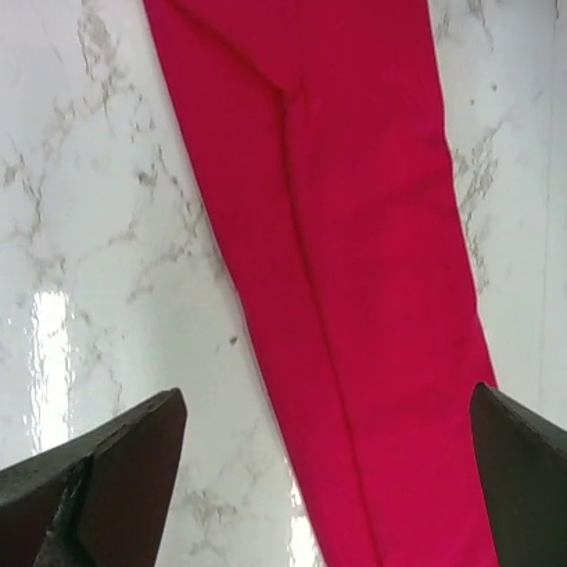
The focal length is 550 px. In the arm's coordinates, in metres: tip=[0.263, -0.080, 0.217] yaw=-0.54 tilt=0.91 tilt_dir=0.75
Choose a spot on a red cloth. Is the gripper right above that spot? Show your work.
Red cloth: pixel (309, 101)
Going straight down, the gripper lands at: (221, 356)
Gap right in the image ~ 0.054 m
Gap up in the image ~ 0.161 m
Image right, in the arm's axes = (cos(yaw), sin(yaw)) = (cos(-0.54), sin(-0.54)) = (0.858, -0.514)
Image up, in the arm's axes = (-sin(yaw), cos(yaw)) = (0.514, 0.858)
Move = gap right * image right + gap up * image up = 0.054 * (0.858, -0.514) + 0.161 * (0.514, 0.858) = (0.129, 0.110) m
Goal = tip + move = (0.263, -0.080) + (0.129, 0.110) = (0.392, 0.030) m
Length of the move = sqrt(0.129**2 + 0.110**2) = 0.170 m
Lined up (within 0.02 m)? 0.170 >= 0.02, so no
